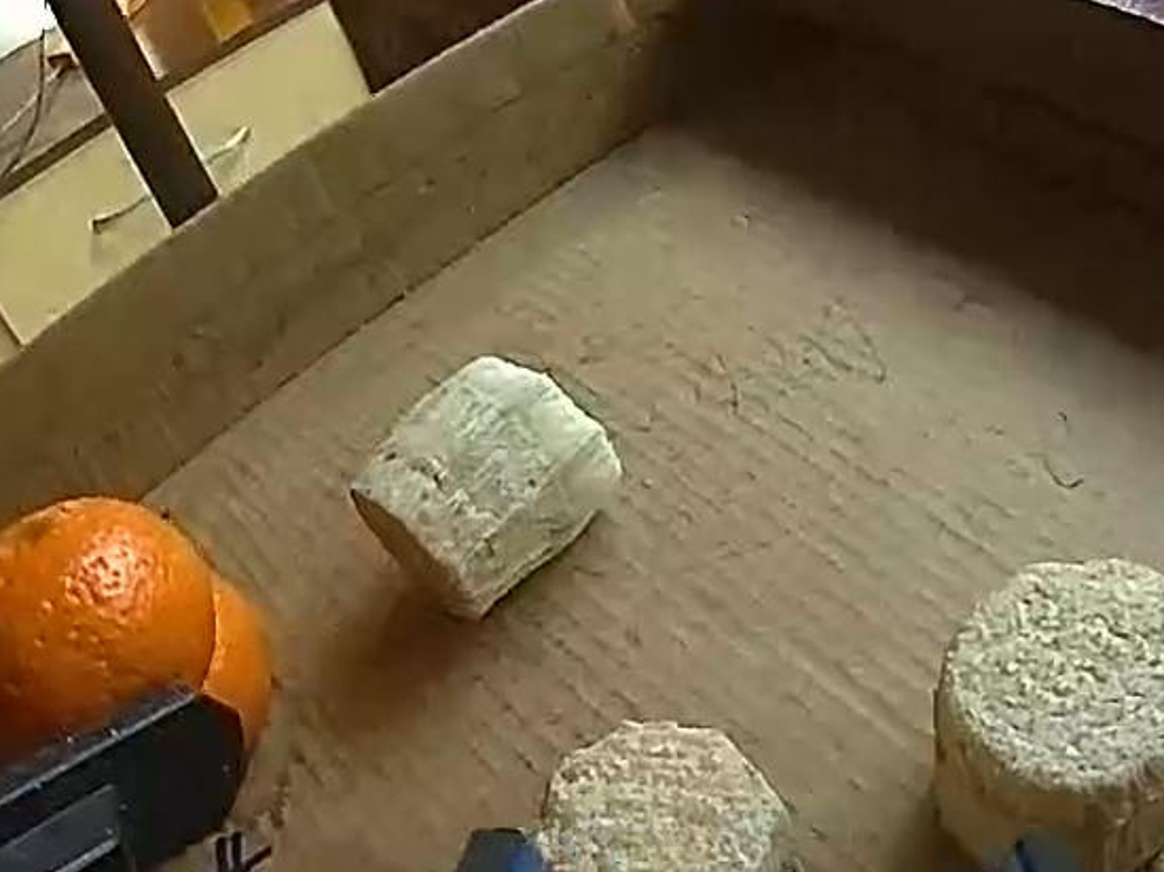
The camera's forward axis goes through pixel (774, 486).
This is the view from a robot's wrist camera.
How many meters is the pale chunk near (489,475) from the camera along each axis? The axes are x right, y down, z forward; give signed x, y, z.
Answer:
(-0.037, -0.007, 0.177)
